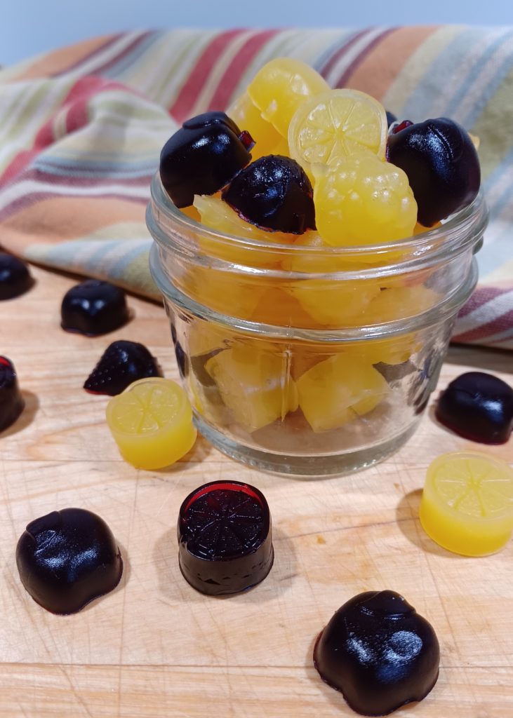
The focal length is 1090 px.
Q: How far apart are pixel (x=258, y=364) and the glass jar at (x=310, y=335) in real space, point to point? In centimeters, please.
A: I'd say 1.7cm.
Q: Guess how far the berry shaped gummy at (x=436, y=166) is from the lens. In centimeters, please.
A: That's 21.8cm.
Q: how far away is the glass jar at (x=310, y=335) from the camera in this shot
In centimeters, please.
A: 22.5cm.
Q: Can you tell if the clear glass jar rim at (x=413, y=243) is more than 40cm away from the camera?
A: No.
